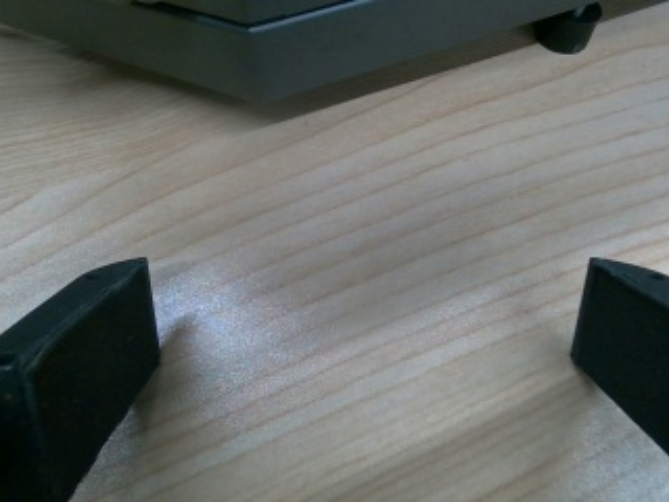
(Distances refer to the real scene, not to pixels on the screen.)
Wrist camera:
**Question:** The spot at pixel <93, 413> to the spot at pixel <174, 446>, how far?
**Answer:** around 2.0 centimeters

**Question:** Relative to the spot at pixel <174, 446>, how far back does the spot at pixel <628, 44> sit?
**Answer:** around 5.1 centimeters

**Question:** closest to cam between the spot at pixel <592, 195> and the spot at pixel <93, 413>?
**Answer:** the spot at pixel <93, 413>

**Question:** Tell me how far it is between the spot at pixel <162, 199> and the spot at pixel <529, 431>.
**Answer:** around 8.4 centimeters

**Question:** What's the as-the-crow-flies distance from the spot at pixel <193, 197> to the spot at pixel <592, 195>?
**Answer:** around 8.7 centimeters

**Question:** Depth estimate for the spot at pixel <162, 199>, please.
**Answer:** around 9.7 centimeters

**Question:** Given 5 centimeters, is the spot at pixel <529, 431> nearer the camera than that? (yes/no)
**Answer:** no

